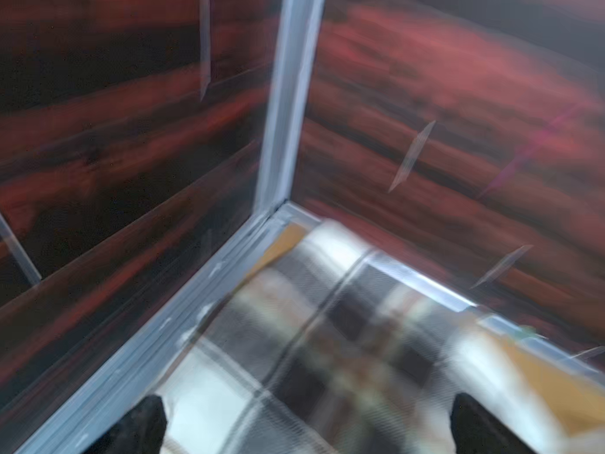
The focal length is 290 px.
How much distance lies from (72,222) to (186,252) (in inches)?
8.04

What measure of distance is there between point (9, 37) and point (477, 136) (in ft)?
1.541

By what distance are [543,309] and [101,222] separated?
0.683m

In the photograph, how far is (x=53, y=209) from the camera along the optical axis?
23.8cm

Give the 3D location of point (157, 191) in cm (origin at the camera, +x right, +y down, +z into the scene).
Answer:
(-16.9, -3.8, 33.7)

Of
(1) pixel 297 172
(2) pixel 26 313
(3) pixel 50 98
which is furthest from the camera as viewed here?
(1) pixel 297 172

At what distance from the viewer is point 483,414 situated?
0.258 ft

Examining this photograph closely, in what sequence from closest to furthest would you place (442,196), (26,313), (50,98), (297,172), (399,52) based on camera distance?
(50,98) < (26,313) < (399,52) < (442,196) < (297,172)

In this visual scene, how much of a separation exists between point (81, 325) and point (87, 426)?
0.403ft

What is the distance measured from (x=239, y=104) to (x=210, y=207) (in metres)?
0.150

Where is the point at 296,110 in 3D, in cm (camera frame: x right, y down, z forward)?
(-1.0, -17.6, 48.2)

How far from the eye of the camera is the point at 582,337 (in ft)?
1.715

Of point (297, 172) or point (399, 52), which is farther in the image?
point (297, 172)

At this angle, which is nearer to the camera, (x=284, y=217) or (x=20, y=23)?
(x=20, y=23)

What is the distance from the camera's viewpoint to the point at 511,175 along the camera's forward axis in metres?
0.415

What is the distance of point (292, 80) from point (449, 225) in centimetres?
33.4

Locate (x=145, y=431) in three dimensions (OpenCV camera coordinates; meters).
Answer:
(-0.046, 0.056, 0.082)

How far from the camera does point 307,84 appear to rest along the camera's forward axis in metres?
0.455

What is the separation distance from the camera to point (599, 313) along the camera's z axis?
0.487m

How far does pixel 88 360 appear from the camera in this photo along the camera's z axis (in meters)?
0.360

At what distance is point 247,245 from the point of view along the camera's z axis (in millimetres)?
577

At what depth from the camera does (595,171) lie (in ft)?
1.231

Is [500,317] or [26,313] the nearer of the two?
[26,313]
